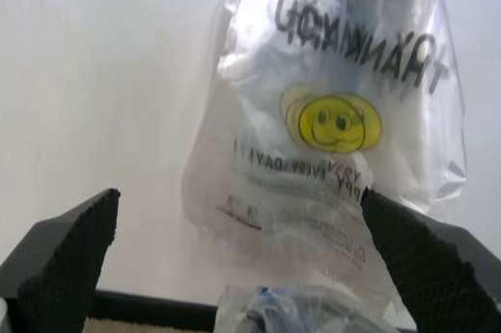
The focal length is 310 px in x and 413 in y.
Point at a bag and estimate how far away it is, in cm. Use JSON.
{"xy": [336, 102], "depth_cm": 42.4}
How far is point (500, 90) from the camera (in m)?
0.494
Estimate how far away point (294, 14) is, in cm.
37.3
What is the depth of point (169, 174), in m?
0.475
